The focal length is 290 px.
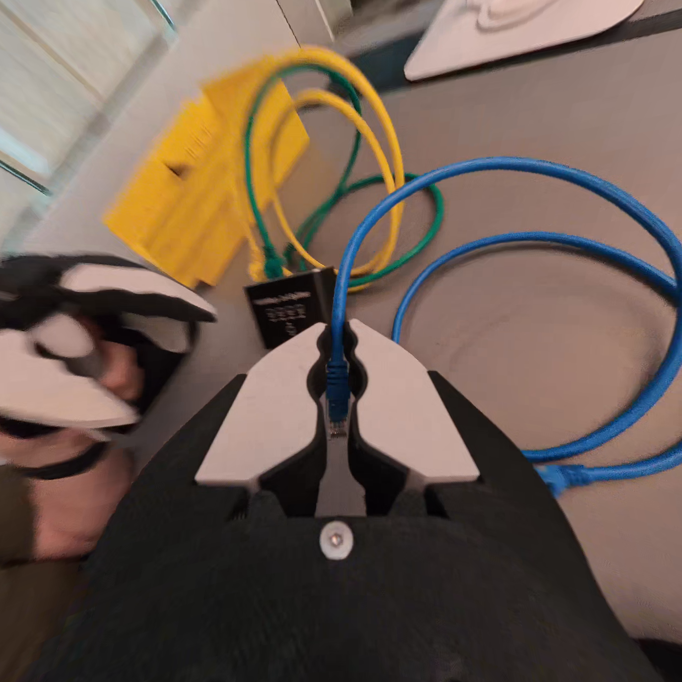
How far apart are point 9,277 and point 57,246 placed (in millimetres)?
2729

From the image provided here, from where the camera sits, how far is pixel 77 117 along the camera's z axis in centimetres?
196.8

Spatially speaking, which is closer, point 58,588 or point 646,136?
point 646,136

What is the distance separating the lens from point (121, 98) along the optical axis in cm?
206.6

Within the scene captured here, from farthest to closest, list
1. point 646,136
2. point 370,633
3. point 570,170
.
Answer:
point 646,136 > point 570,170 > point 370,633

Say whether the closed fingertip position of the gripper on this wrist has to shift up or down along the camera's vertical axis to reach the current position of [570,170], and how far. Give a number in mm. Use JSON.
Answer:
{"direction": "up", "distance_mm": 73}

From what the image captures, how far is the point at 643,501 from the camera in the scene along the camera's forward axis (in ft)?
0.435

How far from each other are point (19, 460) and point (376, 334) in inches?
10.58

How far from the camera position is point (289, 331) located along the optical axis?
0.250 meters

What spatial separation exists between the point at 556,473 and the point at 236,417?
160mm

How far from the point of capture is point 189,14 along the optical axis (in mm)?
2158

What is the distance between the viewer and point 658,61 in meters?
0.211

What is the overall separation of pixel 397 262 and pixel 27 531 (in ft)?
1.435

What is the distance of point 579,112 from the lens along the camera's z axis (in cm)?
22.7

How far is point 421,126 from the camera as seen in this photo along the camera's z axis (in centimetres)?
31.6

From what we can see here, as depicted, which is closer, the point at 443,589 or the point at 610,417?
the point at 443,589

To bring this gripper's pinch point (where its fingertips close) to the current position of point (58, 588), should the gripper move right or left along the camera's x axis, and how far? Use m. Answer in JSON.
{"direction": "left", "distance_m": 0.263}

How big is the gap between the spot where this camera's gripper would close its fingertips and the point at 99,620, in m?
0.118

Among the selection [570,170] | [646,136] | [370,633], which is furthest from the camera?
[646,136]

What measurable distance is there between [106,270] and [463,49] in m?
0.431

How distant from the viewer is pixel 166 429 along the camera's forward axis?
1.105ft

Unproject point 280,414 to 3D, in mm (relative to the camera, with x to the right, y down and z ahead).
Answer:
(-17, 21, 80)

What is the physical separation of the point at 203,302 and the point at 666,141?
312mm

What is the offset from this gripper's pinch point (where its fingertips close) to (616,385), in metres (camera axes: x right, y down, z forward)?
(0.149, 0.031, 0.008)

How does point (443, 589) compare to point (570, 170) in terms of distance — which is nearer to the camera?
point (443, 589)

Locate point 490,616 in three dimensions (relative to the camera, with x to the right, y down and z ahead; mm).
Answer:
(22, 40, 42)

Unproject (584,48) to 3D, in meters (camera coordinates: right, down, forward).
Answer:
(0.212, -0.254, 0.248)
